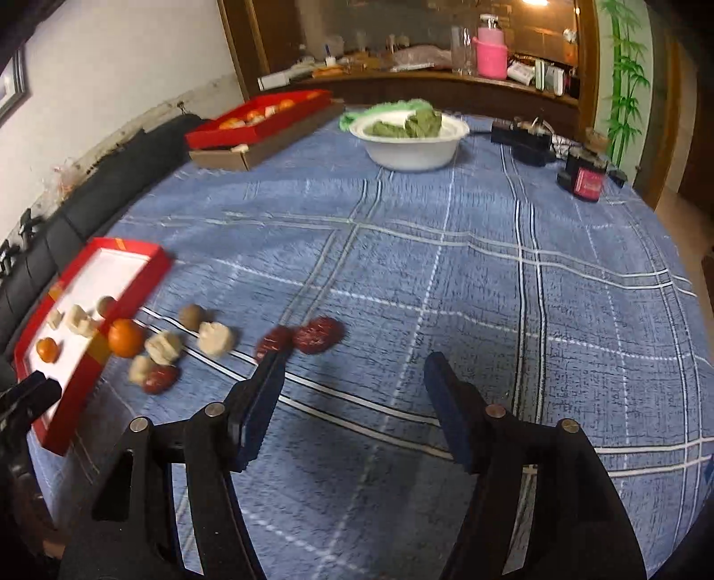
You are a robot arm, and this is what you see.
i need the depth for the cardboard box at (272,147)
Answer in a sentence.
The depth of the cardboard box at (272,147) is 41.6 centimeters.
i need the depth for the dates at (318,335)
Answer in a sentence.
The depth of the dates at (318,335) is 15.8 centimeters.
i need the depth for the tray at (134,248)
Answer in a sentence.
The depth of the tray at (134,248) is 27.2 centimeters.
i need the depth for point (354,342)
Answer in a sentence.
The depth of point (354,342) is 16.8 centimeters.
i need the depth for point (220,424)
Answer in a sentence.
The depth of point (220,424) is 6.8 centimeters.
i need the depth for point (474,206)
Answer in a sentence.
The depth of point (474,206) is 24.2 centimeters.
